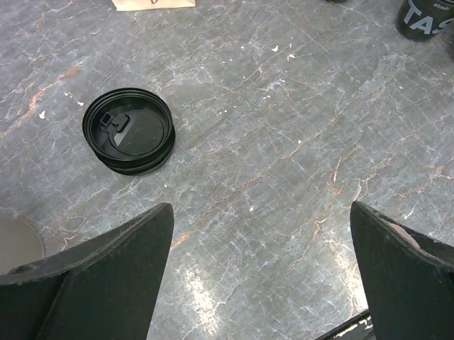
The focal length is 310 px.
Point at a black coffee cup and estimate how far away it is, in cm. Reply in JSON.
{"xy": [425, 15], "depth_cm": 39.6}
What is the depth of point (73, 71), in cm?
40.2
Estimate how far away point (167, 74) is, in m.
0.409
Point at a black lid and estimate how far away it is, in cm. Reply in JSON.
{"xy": [128, 131], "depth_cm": 34.2}
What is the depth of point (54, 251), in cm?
34.2
